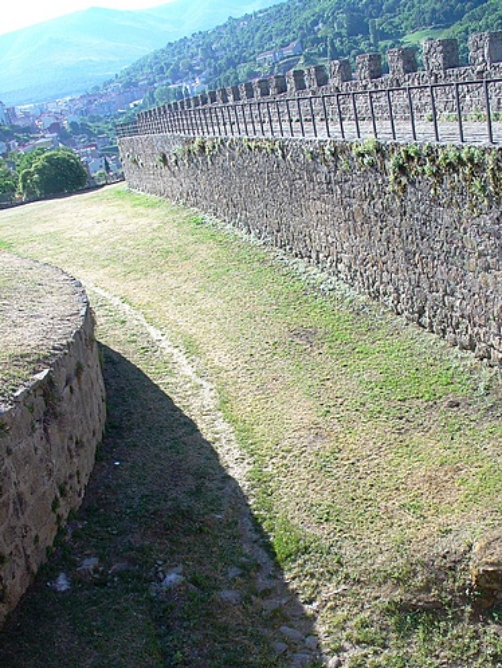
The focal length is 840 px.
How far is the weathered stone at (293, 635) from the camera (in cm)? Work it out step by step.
Opposite edges: (279, 630), (304, 637)
Real size ≈ 23.4 cm
Apparent size = √((304 - 279)² + (637 - 630)²) = 26 px
Depth = focal length · real size / apparent size = 840 · 23.4 / 26 = 756.0 cm
